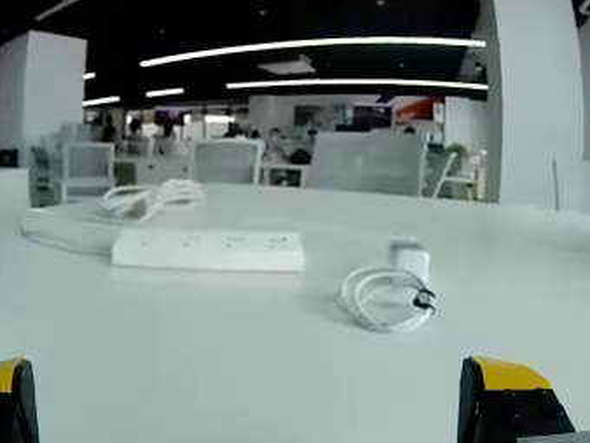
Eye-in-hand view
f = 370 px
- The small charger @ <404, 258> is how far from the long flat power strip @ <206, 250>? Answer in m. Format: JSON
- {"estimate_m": 0.20}
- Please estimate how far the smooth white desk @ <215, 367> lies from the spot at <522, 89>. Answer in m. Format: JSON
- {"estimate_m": 3.10}
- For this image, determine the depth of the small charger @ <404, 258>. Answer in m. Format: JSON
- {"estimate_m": 0.34}
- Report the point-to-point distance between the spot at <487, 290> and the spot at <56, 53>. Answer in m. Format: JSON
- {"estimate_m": 5.89}
